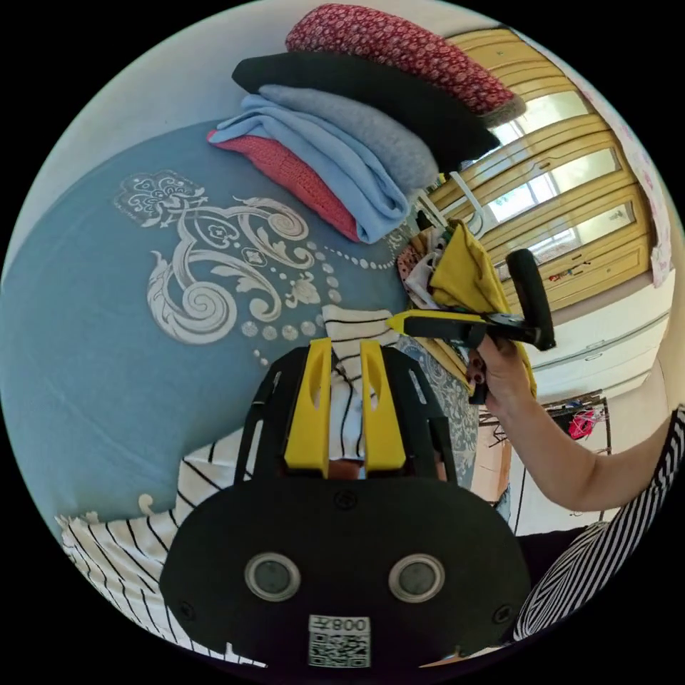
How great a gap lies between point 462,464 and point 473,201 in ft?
4.294

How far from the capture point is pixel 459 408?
1.629ft

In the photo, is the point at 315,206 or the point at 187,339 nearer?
the point at 187,339

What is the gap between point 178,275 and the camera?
173 mm

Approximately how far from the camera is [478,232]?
1.033 meters

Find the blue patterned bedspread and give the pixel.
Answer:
[85,322]

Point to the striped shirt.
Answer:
[349, 399]

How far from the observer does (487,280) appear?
312 millimetres

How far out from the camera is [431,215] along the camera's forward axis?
98.3 centimetres

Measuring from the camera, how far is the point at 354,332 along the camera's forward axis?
1.027ft

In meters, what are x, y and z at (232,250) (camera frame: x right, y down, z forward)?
(-0.152, -0.130, 0.224)

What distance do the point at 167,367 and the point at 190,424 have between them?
6.2 cm

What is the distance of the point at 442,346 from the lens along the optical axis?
0.434 meters

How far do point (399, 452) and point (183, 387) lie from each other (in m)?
0.206

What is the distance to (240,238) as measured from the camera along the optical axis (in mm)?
234

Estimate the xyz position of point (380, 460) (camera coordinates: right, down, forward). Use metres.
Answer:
(0.012, 0.039, 0.062)

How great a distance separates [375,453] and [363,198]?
32.9 centimetres

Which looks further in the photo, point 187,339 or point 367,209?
point 367,209

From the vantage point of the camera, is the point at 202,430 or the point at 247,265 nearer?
the point at 202,430
